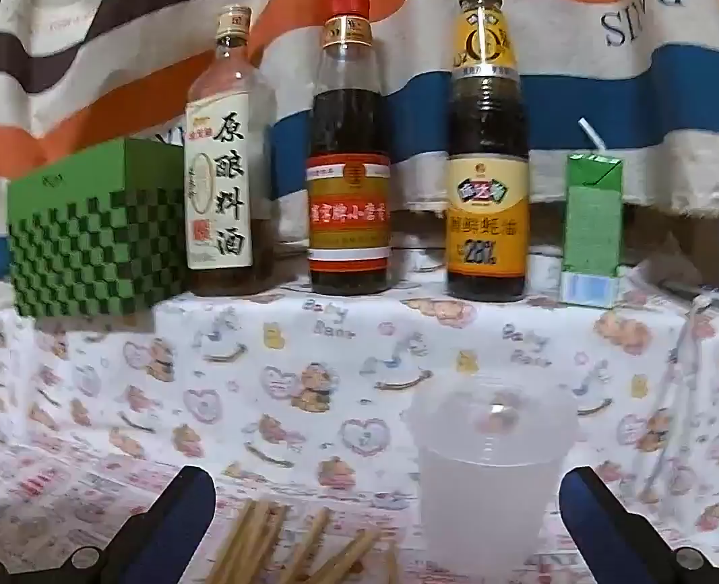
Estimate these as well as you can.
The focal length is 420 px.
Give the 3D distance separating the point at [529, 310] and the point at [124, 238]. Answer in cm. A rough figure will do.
29 cm.
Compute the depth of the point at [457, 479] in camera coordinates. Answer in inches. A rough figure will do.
7 in.
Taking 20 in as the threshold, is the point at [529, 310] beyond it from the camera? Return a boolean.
False
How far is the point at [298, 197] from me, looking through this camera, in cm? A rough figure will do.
33 cm.
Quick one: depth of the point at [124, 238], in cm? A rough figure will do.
27 cm.
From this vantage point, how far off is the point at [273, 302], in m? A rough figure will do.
0.28 m.
